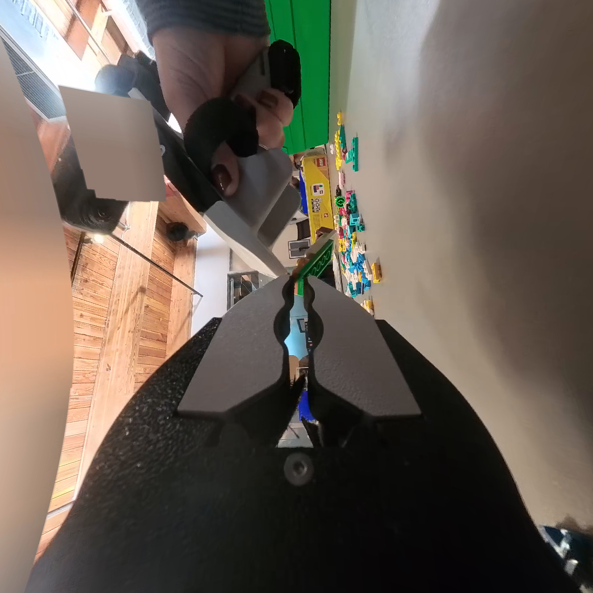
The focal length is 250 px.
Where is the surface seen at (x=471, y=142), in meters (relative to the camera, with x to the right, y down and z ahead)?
(0.058, -0.051, 0.083)

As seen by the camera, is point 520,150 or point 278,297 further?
point 278,297

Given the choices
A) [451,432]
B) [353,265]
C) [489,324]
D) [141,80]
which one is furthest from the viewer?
[353,265]

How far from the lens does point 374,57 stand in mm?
174

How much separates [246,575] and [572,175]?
95 mm

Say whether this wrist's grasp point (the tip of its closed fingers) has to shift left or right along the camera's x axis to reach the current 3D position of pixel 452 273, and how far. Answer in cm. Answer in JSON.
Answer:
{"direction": "right", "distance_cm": 6.4}

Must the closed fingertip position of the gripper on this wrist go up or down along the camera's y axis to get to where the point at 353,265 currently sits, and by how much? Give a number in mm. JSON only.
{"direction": "up", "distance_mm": 34}

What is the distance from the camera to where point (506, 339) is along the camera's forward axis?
7.6cm

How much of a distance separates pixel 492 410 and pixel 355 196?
0.882 ft

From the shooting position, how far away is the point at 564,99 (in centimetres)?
5.2

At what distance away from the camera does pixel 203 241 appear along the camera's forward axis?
16.212ft

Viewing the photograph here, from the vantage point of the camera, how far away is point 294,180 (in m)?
1.433

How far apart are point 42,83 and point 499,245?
308.0 cm

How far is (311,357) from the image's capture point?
3.12 inches

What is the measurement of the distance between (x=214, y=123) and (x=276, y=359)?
13.3 cm

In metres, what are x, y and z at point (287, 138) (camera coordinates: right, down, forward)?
(-0.019, -0.323, 0.507)

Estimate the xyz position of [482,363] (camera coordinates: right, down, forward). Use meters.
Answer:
(0.067, 0.024, 0.089)

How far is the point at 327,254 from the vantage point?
0.167 meters

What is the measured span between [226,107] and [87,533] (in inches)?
6.74

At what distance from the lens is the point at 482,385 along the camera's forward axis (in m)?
0.091

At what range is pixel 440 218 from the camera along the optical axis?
0.108m

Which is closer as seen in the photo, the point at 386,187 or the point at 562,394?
the point at 562,394

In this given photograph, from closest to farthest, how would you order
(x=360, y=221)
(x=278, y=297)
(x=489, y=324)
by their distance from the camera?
1. (x=489, y=324)
2. (x=278, y=297)
3. (x=360, y=221)

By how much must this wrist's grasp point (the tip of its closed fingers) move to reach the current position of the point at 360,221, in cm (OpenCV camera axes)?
(7.3, -7.6, 14.0)

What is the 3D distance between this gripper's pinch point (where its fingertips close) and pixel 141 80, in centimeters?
17.1

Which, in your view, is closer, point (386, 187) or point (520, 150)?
point (520, 150)

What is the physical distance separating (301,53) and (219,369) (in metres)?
0.484
